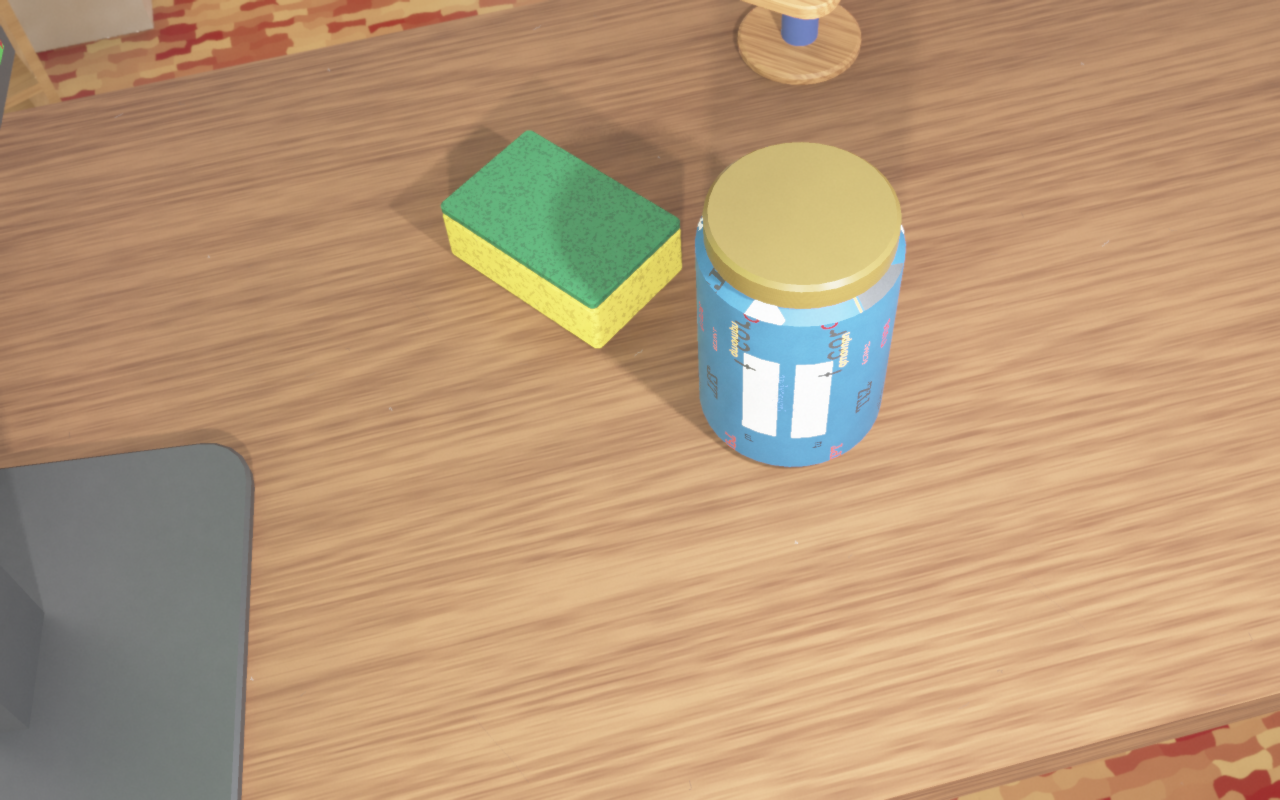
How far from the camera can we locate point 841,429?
64.4 centimetres

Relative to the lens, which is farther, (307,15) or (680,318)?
(307,15)

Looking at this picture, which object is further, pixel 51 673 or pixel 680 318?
pixel 680 318

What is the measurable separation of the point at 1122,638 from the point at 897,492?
0.12 metres

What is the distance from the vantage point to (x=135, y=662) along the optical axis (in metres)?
0.62

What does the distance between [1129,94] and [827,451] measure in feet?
1.00

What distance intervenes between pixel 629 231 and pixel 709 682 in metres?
0.23

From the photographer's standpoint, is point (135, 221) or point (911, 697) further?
point (135, 221)

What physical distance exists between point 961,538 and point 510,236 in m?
0.26

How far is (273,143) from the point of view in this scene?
2.643 feet

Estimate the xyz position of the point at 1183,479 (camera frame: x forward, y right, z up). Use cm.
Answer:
(65.4, 25.2, -3.7)

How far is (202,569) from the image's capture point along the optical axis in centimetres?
64.2

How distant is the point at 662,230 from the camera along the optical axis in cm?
70.3

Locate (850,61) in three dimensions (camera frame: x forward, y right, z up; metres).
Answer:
(0.810, 0.121, 0.195)

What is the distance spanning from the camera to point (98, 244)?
2.524ft

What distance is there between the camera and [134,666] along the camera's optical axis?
0.62m

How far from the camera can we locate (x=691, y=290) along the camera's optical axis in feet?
2.40
